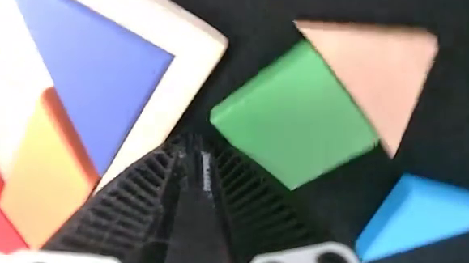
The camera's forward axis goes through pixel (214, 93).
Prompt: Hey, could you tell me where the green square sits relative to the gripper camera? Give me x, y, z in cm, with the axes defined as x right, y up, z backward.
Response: (2.3, -0.8, -11.1)

